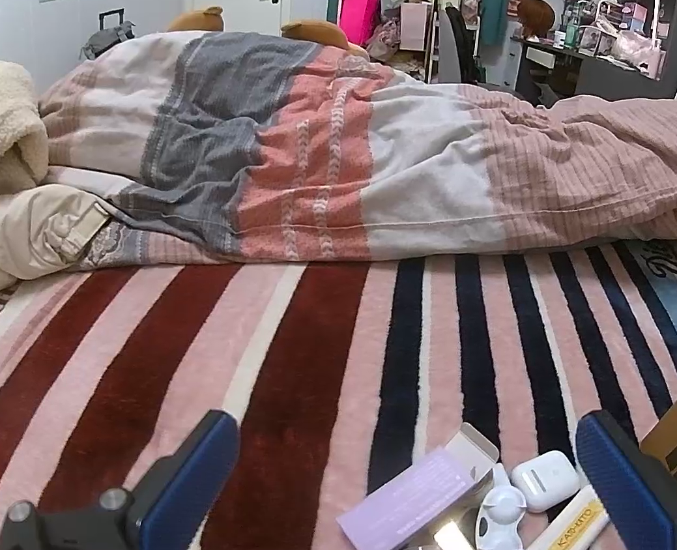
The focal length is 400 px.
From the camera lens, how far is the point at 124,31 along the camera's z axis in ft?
5.529

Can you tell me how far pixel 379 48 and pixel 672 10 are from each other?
1.720 m

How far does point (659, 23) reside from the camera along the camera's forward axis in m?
1.000

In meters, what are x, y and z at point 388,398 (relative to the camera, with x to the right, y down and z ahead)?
(0.039, 0.102, 0.318)

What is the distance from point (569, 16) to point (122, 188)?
273.3 cm

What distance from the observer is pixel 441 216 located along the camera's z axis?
0.451 metres

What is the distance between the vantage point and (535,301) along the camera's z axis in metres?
0.422

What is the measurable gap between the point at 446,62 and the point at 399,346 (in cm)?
173.6

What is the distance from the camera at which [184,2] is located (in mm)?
2492

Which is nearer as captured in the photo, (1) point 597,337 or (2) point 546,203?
(1) point 597,337

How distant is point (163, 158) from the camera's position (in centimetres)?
50.2

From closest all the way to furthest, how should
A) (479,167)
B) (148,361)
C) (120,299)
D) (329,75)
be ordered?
1. (148,361)
2. (120,299)
3. (479,167)
4. (329,75)

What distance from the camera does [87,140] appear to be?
0.481 metres

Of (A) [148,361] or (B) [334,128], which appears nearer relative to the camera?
(A) [148,361]

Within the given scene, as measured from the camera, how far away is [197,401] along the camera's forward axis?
0.311m

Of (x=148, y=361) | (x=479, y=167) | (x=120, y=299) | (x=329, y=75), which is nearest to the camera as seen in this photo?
(x=148, y=361)

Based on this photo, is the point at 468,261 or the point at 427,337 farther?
the point at 468,261

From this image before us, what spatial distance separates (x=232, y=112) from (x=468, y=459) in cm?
52.9

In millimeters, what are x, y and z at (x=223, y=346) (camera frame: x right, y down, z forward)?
(-110, 65, 364)

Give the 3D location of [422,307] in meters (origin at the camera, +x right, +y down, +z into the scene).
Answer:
(0.088, 0.034, 0.415)

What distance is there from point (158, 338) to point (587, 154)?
1.820 feet

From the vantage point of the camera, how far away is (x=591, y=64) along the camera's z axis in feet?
3.411

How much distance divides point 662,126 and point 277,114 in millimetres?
555
